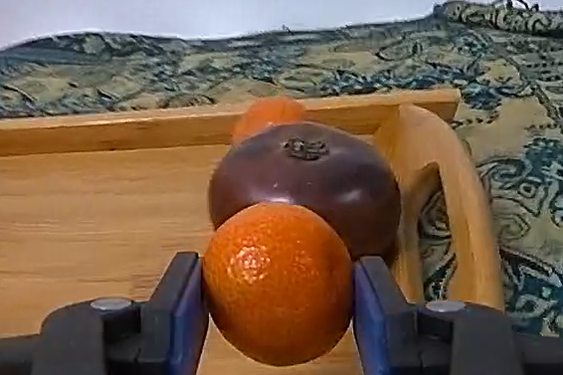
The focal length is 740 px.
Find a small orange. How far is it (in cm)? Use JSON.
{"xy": [280, 276], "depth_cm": 12.4}
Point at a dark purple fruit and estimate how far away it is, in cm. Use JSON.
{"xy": [307, 163], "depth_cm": 24.1}
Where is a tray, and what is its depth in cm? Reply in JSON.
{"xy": [70, 209], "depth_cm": 31.7}
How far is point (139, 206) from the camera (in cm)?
31.2
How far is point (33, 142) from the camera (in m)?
0.373
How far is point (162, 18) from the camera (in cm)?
72.8
